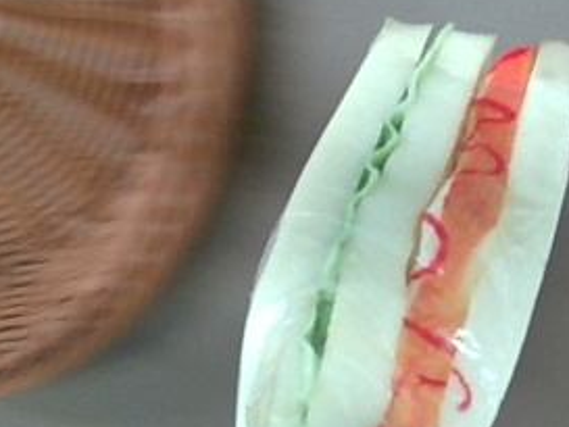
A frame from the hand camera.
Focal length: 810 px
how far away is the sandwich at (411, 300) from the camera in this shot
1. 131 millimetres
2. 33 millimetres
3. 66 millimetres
1

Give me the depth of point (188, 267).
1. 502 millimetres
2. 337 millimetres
2

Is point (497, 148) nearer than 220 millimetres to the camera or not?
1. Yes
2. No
1

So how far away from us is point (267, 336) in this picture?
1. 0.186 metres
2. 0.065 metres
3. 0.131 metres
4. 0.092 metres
3

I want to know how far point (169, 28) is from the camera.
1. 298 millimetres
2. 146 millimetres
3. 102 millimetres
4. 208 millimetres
1

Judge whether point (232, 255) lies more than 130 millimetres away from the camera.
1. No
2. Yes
2

